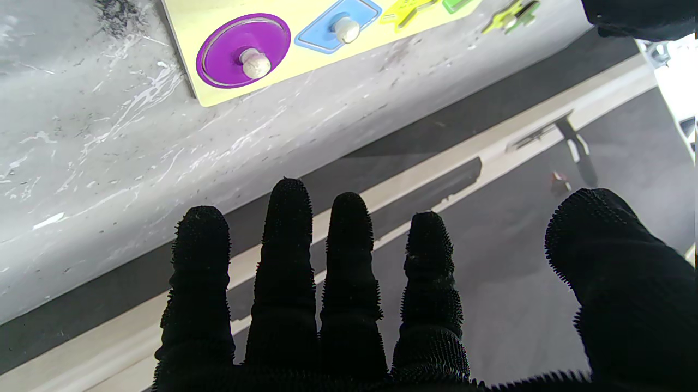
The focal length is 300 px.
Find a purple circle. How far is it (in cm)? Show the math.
Pixel: (258, 30)
Edge pixels: (200, 77), (286, 24)
Size in the image = √((286 − 200)² + (77 − 24)²) = 101 px
Actual size ≈ 4.9 cm
Distance = focal length × actual size ÷ size in the image = 300 × 4.9 ÷ 101 = 14.6 cm
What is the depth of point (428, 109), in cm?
54.0
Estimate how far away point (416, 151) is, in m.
0.581
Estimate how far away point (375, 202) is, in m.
0.548
